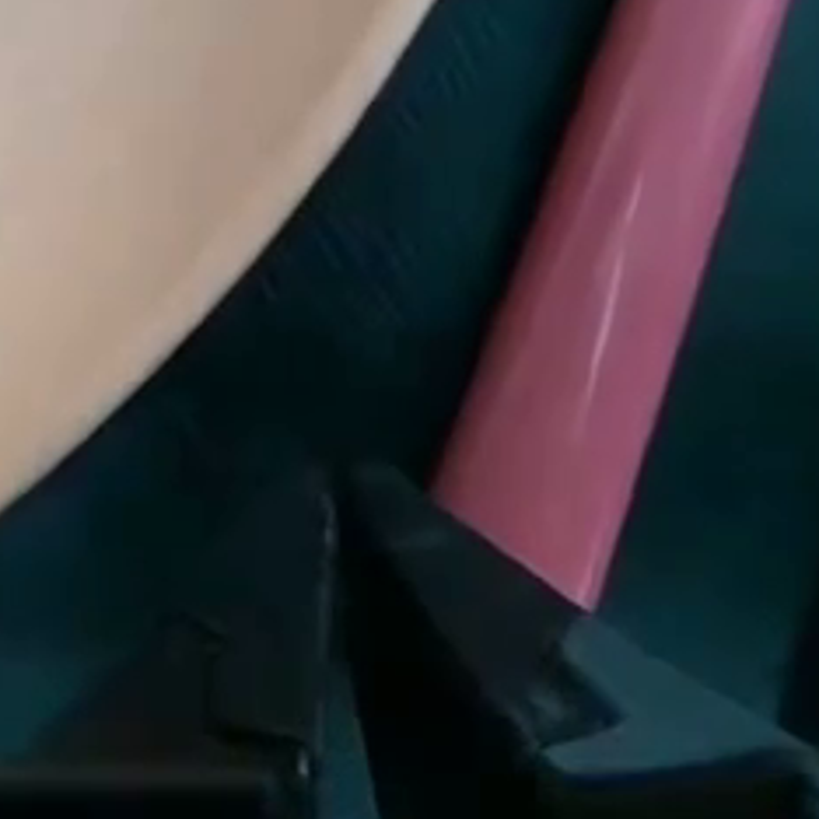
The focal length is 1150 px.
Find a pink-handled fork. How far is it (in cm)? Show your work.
Pixel: (642, 201)
Endpoints: (558, 151), (727, 208)
Apparent span = √((727 - 558)² + (208 - 151)²) = 178 px
Physical span ≈ 1.5 cm
Depth = focal length · physical span / apparent span = 1150 · 1.5 / 178 = 9.7 cm
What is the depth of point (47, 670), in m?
0.114
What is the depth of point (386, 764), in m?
0.088
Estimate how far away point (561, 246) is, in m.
0.102
